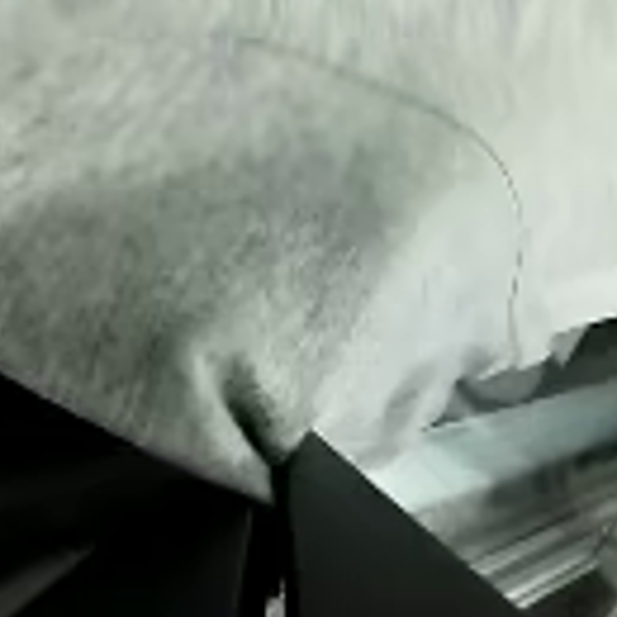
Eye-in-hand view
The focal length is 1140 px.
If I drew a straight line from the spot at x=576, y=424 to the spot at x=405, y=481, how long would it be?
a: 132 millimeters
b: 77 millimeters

a

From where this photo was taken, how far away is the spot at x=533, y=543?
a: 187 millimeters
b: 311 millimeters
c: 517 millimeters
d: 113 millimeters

c

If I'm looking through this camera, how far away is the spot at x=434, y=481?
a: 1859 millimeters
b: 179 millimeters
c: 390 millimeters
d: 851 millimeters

c

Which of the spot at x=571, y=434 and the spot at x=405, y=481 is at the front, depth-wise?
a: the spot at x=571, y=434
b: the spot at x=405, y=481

b

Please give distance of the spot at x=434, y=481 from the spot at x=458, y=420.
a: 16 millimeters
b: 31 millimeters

b

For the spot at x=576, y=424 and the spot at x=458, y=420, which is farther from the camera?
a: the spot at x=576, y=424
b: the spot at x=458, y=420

a

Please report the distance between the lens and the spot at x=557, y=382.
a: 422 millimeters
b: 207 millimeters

a

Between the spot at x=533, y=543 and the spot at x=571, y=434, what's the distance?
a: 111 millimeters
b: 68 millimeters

b

